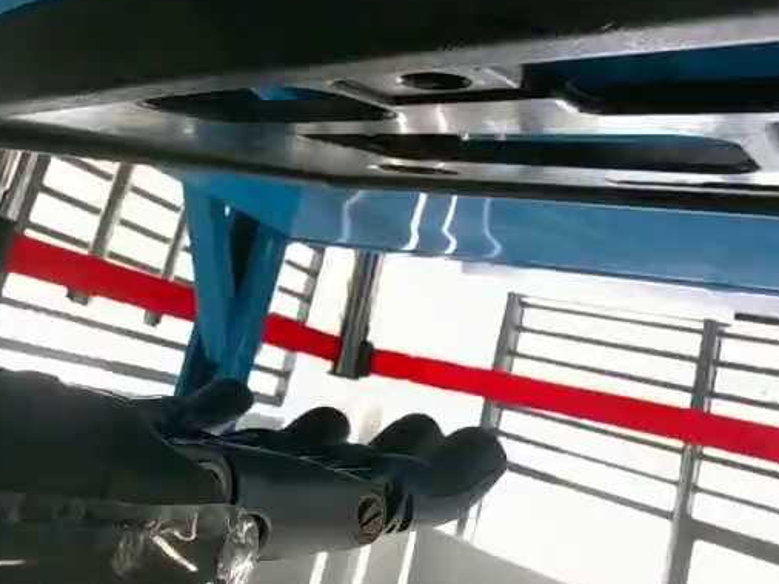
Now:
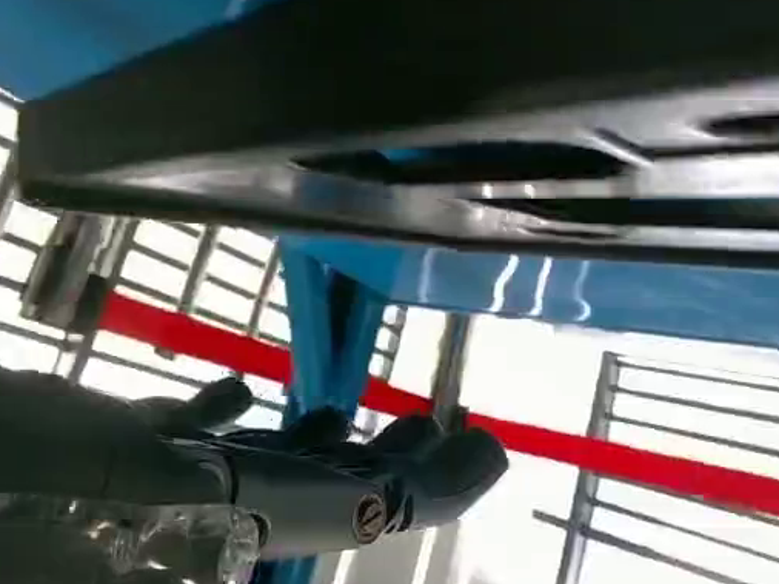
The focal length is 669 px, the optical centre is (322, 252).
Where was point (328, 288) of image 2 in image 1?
[230, 227]
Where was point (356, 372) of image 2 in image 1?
[256, 308]
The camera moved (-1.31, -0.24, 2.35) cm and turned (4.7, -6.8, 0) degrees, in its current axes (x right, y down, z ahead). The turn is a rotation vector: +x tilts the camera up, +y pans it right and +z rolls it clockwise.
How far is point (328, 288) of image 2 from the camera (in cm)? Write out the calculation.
In image 1: (230, 227)
Lens distortion: small
Without the rotation = (230, 227) rotated by (-4.7, 6.8, 0) degrees = (310, 282)
Parallax in x = 310 - 328 = -18 px
Pixels from centre = 310 - 322 = -12 px
Depth = (focal length * move right - pixels from centre * move ahead) / parallax = (669 * (-1.31) - (-12) * 2.35) / (-18) = (-876.39 - (-28.2)) / (-18) = -848.19 / (-18) = 47.1 cm
